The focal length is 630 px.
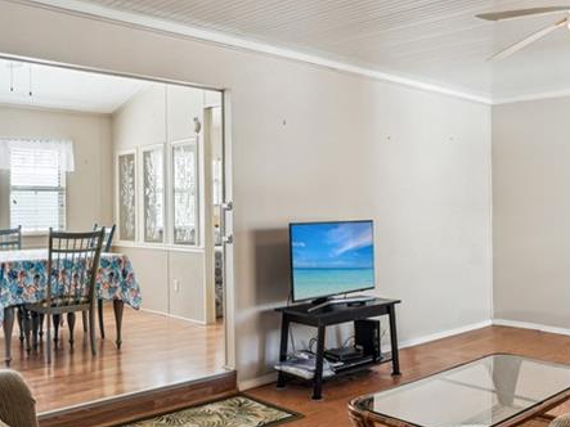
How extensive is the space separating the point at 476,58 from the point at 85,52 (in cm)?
295

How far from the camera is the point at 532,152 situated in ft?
20.5

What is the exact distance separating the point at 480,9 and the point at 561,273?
10.6 ft

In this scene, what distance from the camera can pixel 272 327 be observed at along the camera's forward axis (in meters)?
4.45

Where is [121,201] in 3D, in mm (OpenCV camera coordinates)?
(-2057, -146, 7875)

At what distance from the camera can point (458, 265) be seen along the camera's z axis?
6089mm

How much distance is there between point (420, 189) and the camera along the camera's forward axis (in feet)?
18.6

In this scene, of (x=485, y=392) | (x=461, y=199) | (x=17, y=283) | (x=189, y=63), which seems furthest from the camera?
(x=461, y=199)

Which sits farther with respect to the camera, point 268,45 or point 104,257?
point 104,257

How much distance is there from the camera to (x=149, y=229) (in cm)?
745

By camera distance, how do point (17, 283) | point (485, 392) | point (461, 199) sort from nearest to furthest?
point (485, 392), point (17, 283), point (461, 199)

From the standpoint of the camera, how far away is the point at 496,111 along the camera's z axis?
654 centimetres

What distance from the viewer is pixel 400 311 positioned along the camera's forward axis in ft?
17.7

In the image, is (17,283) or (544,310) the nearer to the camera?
(17,283)

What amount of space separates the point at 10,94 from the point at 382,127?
4.03 m

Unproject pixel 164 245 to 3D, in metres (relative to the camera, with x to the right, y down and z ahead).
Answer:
(-1.39, 0.37, 7.19)

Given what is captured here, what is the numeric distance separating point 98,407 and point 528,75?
14.2 feet

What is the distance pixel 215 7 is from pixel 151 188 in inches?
156

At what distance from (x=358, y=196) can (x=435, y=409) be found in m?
2.57

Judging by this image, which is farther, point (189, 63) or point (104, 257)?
point (104, 257)

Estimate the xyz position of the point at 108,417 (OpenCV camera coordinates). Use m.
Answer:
(-1.03, 1.19, 3.62)

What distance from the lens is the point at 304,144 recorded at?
467 cm

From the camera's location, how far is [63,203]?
7420 mm
